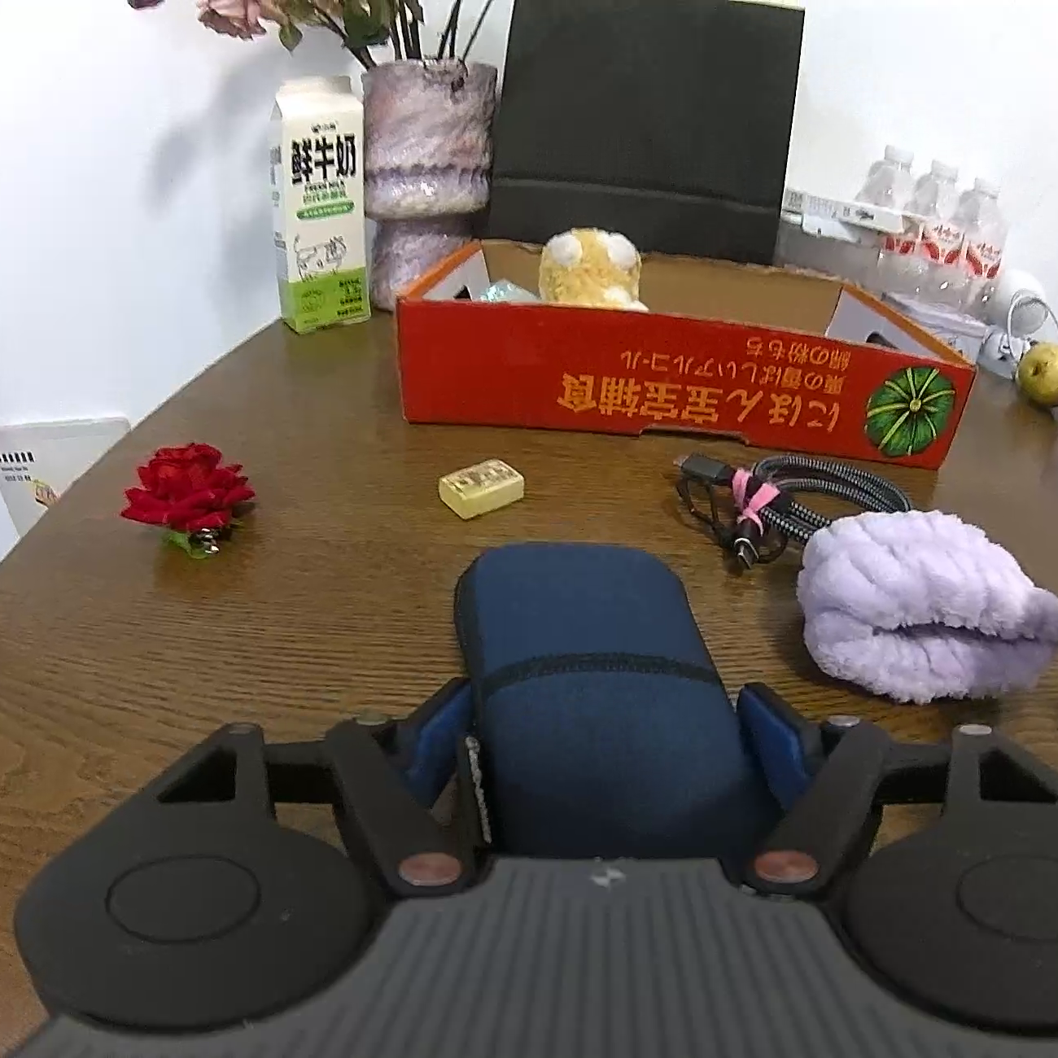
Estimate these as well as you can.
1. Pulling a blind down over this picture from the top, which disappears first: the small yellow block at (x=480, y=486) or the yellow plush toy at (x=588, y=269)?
the yellow plush toy
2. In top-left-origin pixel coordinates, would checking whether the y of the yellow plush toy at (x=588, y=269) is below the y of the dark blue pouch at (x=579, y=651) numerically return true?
yes
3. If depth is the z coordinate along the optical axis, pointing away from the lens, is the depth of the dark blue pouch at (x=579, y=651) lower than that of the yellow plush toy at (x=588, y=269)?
yes
